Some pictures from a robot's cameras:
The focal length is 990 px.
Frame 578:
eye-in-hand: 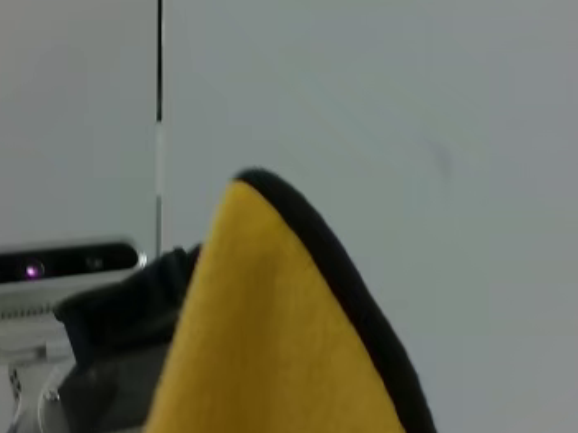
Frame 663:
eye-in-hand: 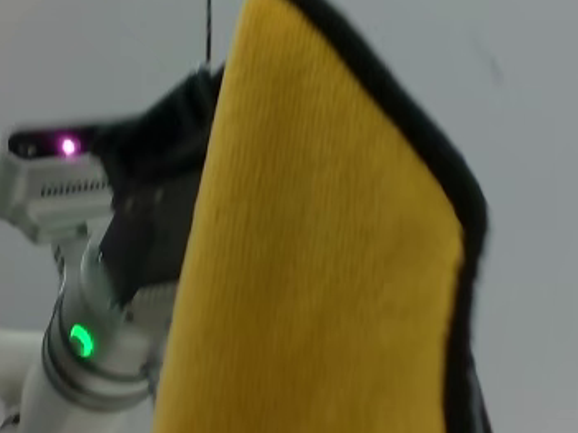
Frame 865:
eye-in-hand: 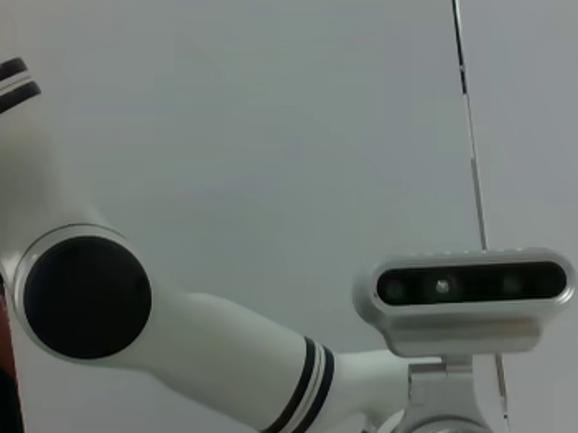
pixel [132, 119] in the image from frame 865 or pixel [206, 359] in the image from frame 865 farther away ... pixel [132, 119] in the image from frame 865
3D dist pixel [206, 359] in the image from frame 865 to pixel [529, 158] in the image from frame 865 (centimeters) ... 40.3
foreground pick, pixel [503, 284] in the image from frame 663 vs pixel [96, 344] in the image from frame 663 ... pixel [96, 344] in the image from frame 663
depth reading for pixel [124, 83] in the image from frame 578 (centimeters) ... 76.3
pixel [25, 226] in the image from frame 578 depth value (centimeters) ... 74.5
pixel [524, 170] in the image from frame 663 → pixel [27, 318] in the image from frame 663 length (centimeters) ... 41.1
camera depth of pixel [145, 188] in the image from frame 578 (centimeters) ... 76.3
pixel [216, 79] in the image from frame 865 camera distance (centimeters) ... 79.8
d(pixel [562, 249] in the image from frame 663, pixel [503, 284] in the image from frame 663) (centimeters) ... 5.7
